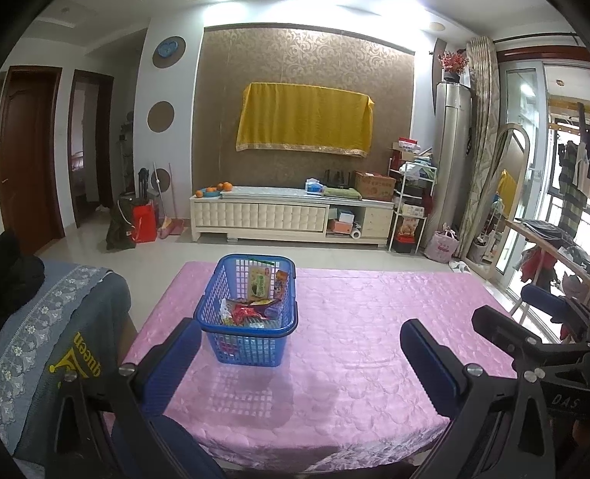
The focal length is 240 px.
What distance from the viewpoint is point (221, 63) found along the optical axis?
1638 millimetres

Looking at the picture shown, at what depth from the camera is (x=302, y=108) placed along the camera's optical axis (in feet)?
5.874

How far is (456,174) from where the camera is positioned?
5.659 feet

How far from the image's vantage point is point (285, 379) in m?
0.382

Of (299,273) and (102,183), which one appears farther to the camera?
(102,183)

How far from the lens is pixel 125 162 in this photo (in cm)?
260.3

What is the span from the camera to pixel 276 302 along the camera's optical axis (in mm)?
528

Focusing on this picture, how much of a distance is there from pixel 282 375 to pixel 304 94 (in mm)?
2026

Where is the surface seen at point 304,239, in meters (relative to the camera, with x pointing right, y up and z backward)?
(0.081, 0.003, -1.958)

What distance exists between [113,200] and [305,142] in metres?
2.855

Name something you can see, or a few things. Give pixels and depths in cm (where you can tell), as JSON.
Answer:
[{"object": "clothes rail", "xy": [567, 128]}, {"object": "white TV cabinet", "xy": [291, 219], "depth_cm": 188.7}, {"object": "shelf rack", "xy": [410, 200], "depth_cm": 183.8}, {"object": "grey-blue covered seat", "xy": [46, 338]}, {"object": "yellow cloth", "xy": [305, 118], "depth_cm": 182.8}, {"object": "blue plastic basket", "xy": [246, 349], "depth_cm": 37.4}]

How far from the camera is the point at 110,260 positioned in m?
1.455

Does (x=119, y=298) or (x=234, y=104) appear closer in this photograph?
(x=119, y=298)

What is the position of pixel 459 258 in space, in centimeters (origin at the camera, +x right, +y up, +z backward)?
(162.8, -17.0, -191.9)

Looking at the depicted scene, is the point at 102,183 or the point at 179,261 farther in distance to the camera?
the point at 102,183

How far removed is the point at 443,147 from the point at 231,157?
1928 millimetres

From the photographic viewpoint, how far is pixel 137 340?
0.406 meters

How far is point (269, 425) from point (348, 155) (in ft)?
6.844
